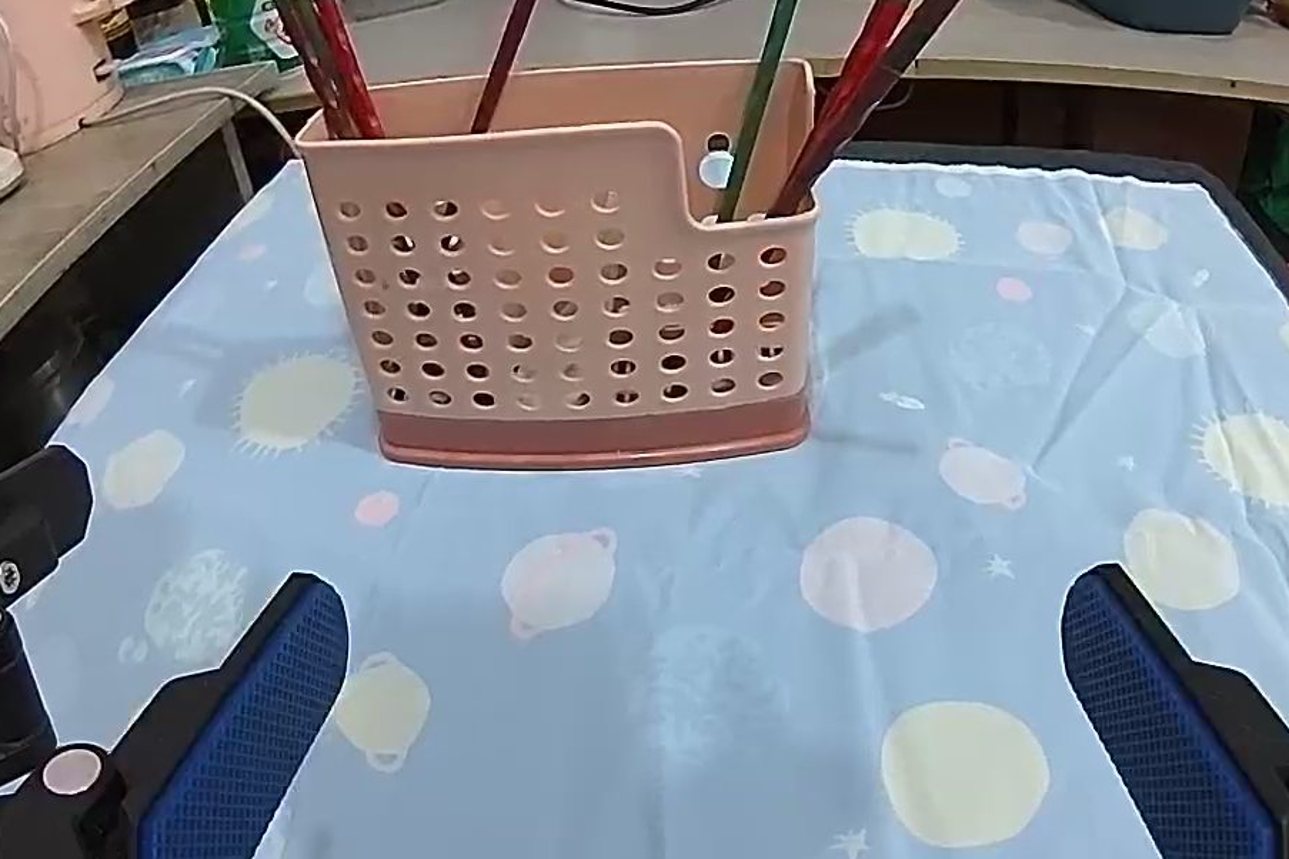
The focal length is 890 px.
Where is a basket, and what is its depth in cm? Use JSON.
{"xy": [544, 294], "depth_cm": 31.3}
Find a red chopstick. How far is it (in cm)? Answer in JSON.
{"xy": [513, 36], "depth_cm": 32.1}
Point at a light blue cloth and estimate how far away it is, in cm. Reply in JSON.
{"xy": [711, 815], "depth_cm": 23.9}
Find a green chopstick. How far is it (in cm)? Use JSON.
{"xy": [782, 17], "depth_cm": 32.4}
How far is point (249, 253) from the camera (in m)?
0.507
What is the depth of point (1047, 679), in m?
0.264
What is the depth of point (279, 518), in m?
0.337
